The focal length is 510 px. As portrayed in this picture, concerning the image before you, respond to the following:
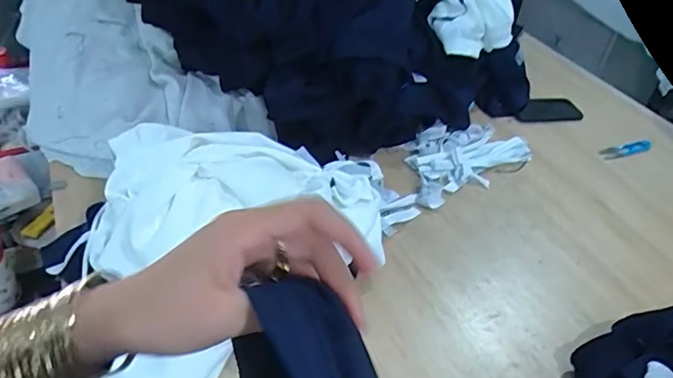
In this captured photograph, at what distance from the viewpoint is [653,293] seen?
0.74 m

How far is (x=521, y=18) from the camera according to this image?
2.28 meters

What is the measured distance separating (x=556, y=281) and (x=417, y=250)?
0.678 feet

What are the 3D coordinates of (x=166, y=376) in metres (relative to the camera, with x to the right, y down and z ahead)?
(-0.192, 0.212, 0.576)

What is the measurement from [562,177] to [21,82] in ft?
4.07

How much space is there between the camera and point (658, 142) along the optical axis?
101.5cm

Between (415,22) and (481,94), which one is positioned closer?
(415,22)

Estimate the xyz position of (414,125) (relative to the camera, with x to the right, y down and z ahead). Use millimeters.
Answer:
(142, -116, 931)

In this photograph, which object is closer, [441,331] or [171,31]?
[441,331]

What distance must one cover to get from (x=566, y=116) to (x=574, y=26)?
127.2 centimetres

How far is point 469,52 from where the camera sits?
2.941 ft

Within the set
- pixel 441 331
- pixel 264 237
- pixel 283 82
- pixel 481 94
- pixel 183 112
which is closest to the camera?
pixel 264 237

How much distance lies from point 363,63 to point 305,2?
13.5cm

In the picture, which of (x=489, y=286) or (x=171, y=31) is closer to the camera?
(x=489, y=286)

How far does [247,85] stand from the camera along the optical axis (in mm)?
940

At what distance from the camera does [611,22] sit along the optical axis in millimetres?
2011

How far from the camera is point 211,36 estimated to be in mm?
884

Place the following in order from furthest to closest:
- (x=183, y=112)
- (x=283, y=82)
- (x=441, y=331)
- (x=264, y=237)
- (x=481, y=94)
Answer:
(x=481, y=94) → (x=183, y=112) → (x=283, y=82) → (x=441, y=331) → (x=264, y=237)

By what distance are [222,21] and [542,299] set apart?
0.66 meters

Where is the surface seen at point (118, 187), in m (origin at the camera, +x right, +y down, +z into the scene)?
(-0.285, -0.002, 0.667)

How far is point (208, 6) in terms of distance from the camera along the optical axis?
81.4 cm

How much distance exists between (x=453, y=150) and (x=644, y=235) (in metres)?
0.34

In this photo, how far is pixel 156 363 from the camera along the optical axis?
57.7cm
